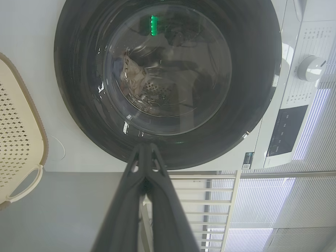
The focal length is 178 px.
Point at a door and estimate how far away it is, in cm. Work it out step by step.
Location: (81, 98)
Endpoints: (56, 78), (273, 78)
Span in the image = 273 - 56 = 217 px
Physical span ≈ 47.0 cm
Distance from the camera = focal length × physical span / span in the image = 178 × 47.0 / 217 = 38.6 cm
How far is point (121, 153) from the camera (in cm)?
48.7
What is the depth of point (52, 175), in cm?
69.8
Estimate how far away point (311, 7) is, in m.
0.336
